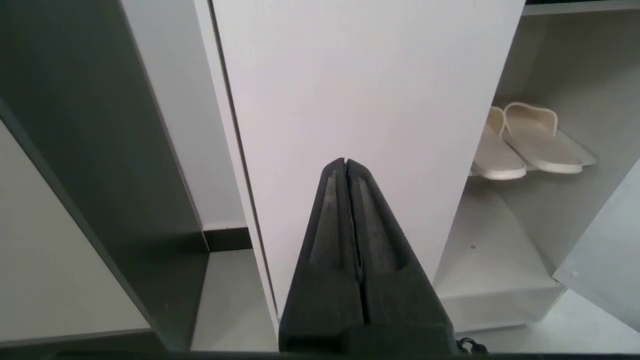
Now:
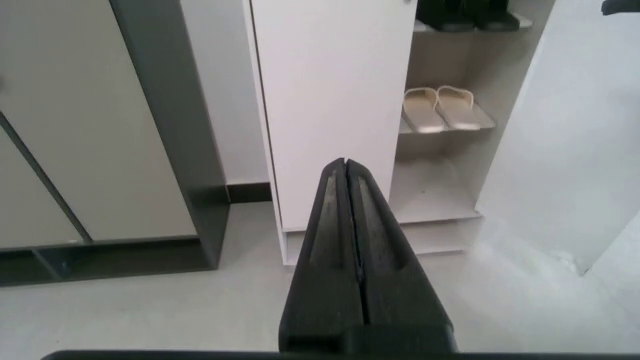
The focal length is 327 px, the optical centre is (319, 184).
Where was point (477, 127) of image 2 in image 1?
[578, 169]
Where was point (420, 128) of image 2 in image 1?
[491, 172]
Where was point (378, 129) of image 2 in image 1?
[434, 182]
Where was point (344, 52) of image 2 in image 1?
[388, 56]
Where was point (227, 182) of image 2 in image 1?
[204, 227]
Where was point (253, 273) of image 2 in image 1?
out of view
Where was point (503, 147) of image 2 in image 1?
[618, 199]
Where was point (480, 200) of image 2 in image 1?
[565, 265]
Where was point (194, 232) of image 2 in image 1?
[147, 324]
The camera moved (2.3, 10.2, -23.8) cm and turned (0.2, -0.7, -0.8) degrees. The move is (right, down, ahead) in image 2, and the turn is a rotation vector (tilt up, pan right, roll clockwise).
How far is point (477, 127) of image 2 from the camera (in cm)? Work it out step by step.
Match in image 1: (578, 169)
Lens distortion: small
Corrected for the turn = (578, 169) rotated by (-0.2, 0.7, 0.8) degrees = (585, 174)
Disparity in x = 585 - 477 = 108 px
Pixels from centre = 585 - 319 = 266 px
Depth = (focal length * move right - pixels from centre * move ahead) / disparity = (327 * 2.3 - 266 * (-23.8)) / 108 = (752.1 - (-6330.8)) / 108 = 7082.9 / 108 = 65.6 cm
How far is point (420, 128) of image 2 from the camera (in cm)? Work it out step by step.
Match in image 1: (491, 172)
Lens distortion: small
Corrected for the turn = (491, 172) rotated by (-0.2, 0.7, 0.8) degrees = (496, 176)
Disparity in x = 496 - 420 = 76 px
Pixels from centre = 496 - 319 = 177 px
Depth = (focal length * move right - pixels from centre * move ahead) / disparity = (327 * 2.3 - 177 * (-23.8)) / 76 = (752.1 - (-4212.6)) / 76 = 4964.7 / 76 = 65.3 cm
